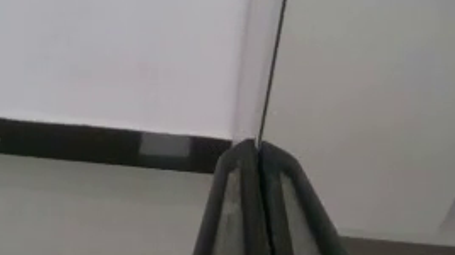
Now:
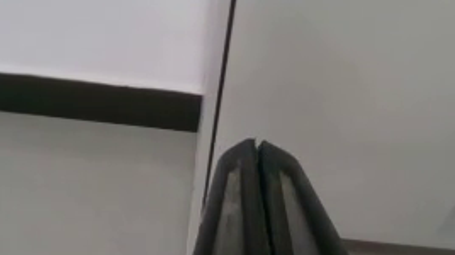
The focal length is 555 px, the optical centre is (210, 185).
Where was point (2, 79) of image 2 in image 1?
[64, 128]
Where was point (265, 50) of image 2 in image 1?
[304, 71]
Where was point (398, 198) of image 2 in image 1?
[407, 197]
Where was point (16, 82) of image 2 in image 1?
[75, 131]
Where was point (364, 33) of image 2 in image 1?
[376, 56]
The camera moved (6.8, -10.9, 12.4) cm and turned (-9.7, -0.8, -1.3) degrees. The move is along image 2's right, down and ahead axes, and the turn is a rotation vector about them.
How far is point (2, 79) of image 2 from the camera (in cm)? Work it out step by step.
Match in image 1: (64, 128)
Lens distortion: small
With the camera's turn undone = (64, 128) rotated by (9.7, 0.8, 1.3) degrees = (70, 27)
Parallax in x = 70 - 2 = 68 px
Pixels from centre = 70 - 210 = -140 px
Depth = (focal length · move right - pixels from centre · move ahead) / parallax = (555 · 6.8 - (-140) · 12.4) / 68 = (3774 - (-1736)) / 68 = 5510 / 68 = 81.0 cm
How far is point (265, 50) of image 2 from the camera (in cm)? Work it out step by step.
Match in image 1: (304, 71)
Lens distortion: small
With the camera's turn undone = (304, 71) rotated by (9.7, 0.8, 1.3) degrees = (321, -29)
Parallax in y = -29 - 50 = -79 px
Pixels from centre = -29 - 185 = -214 px
Depth = (focal length · move down - pixels from centre · move ahead) / parallax = (555 · (-10.9) - (-214) · 12.4) / (-79) = (-6049.5 - (-2653.6)) / (-79) = -3395.9 / (-79) = 43.0 cm
